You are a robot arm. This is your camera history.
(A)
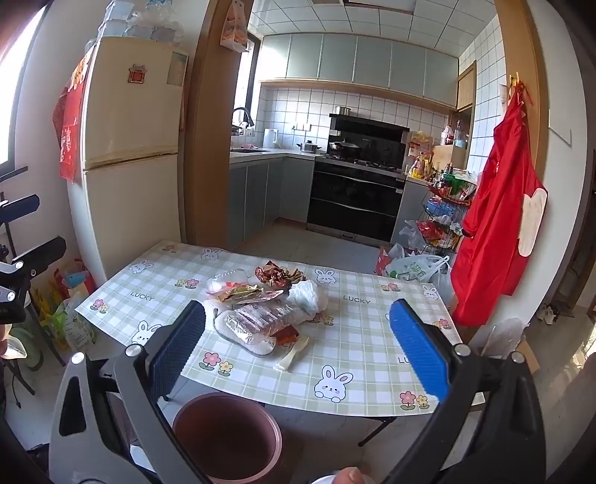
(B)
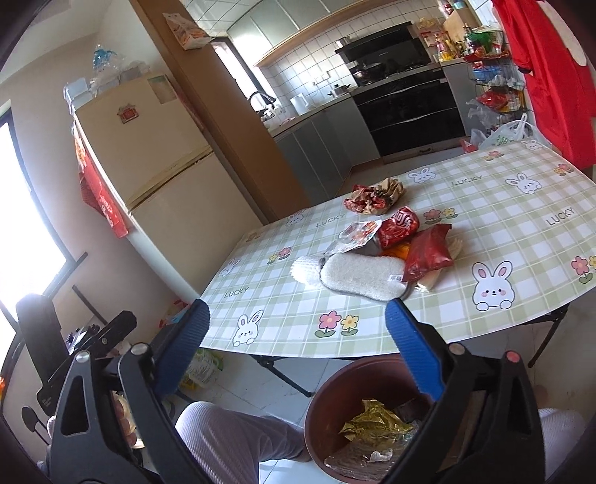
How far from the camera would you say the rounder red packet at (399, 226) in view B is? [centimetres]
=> 42.9 cm
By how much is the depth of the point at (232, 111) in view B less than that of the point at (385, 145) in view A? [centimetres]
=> 130.6 cm
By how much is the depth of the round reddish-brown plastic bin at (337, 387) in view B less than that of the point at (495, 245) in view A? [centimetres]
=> 25.8 cm
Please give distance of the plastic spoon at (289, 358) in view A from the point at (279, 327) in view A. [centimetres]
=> 7.9 cm
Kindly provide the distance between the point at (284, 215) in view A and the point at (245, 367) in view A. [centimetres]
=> 213.5 cm
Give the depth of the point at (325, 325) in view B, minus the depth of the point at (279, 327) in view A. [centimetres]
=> -12.0 cm
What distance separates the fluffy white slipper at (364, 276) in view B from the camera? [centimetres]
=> 36.6 cm
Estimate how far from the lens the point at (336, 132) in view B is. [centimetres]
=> 207.9 cm
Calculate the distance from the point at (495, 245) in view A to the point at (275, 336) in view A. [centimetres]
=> 84.5 cm
